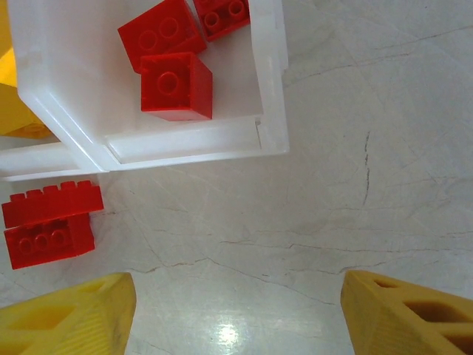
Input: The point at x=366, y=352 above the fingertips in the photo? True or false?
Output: false
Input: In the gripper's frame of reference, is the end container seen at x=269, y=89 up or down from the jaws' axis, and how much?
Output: up: 5 centimetres
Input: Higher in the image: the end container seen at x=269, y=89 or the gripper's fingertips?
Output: the end container seen at x=269, y=89
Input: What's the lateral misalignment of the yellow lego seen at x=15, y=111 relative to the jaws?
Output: left: 16 centimetres
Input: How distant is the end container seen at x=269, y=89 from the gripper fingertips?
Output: approximately 9 centimetres
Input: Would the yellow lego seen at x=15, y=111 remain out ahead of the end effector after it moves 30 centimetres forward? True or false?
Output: false
